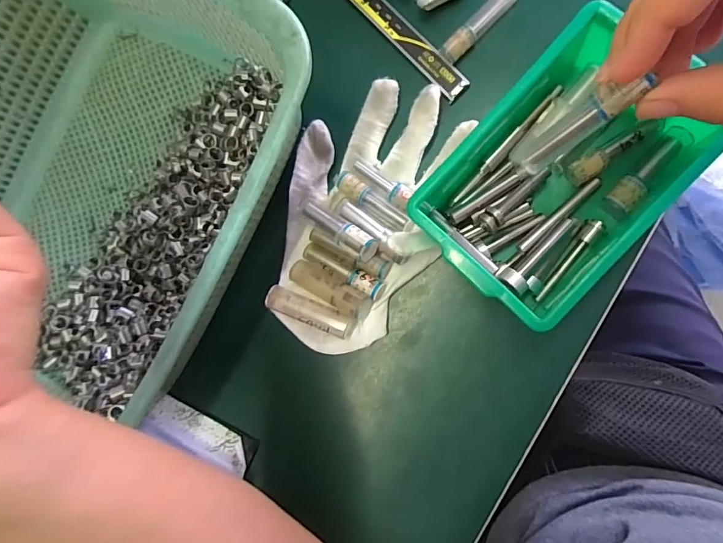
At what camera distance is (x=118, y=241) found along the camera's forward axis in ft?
1.012

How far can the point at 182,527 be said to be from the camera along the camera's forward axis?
182 millimetres

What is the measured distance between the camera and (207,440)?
30.2 cm

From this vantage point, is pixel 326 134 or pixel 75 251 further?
pixel 75 251

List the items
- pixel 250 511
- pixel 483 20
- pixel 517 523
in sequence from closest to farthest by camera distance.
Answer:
pixel 250 511
pixel 483 20
pixel 517 523

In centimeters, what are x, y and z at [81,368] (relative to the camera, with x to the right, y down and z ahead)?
(-18.3, 6.4, 29.8)

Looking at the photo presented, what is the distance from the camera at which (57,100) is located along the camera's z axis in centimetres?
32.5

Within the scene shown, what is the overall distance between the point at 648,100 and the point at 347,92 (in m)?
0.192

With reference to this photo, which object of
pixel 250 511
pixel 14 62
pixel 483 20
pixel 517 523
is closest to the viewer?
pixel 250 511

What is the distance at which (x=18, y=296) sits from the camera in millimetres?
149

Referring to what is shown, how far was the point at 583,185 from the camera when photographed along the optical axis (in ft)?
0.792

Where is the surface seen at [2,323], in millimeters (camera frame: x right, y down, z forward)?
(-110, 16, 142)

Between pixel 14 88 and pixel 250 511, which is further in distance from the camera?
pixel 14 88

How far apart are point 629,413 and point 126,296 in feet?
1.222

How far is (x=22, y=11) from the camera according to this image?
28.8 centimetres

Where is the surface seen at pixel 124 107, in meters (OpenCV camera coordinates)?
(-0.171, -0.120, 0.327)

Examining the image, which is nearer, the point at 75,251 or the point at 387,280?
the point at 387,280

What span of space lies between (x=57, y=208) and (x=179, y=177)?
0.110 m

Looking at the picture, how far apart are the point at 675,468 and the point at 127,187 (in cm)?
44.7

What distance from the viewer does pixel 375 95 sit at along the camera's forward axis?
0.914 ft

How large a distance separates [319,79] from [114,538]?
27.4 centimetres

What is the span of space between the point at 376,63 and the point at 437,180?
0.111m

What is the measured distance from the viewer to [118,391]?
0.869ft
